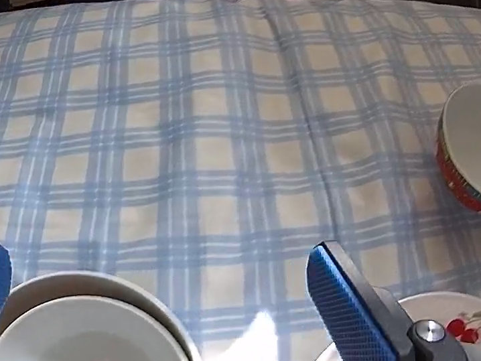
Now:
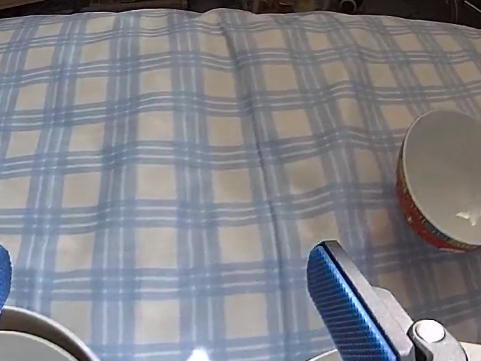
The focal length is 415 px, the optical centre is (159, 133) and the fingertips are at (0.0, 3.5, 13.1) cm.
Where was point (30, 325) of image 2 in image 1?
[109, 289]
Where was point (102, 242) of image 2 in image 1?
[165, 211]
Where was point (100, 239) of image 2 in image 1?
[163, 209]
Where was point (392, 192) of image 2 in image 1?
[432, 162]
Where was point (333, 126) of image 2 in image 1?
[375, 101]
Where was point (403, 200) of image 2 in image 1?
[445, 167]
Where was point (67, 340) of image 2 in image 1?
[147, 302]
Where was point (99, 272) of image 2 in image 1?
[164, 241]
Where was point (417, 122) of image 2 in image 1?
[452, 96]
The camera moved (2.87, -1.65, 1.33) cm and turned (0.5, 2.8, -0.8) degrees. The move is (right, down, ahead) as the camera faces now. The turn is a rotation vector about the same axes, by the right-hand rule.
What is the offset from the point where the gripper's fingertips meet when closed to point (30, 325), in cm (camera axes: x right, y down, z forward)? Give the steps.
Match in image 1: (109, 289)
Lens distortion: too large to triangulate
Estimated depth ≈ 19.6 cm
Right of the camera ≈ -6.9 cm
Down from the camera ≈ 10.2 cm
From the fingertips = (right, down, depth) - fingertips = (-6.9, 10.2, 19.6) - (0.0, 3.5, 13.1) = (-6.9, 6.7, 6.5) cm
Is that point where the fingertips would close? no
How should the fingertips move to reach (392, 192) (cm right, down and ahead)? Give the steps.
Match in image 1: (432, 162)
Lens distortion: too large to triangulate
Estimated depth ≈ 28.2 cm
Right of the camera ≈ 18.0 cm
Down from the camera ≈ 4.6 cm
From the fingertips = (right, down, depth) - fingertips = (18.0, 4.6, 28.2) - (0.0, 3.5, 13.1) = (18.0, 1.1, 15.1) cm
Is that point where the fingertips would close? no
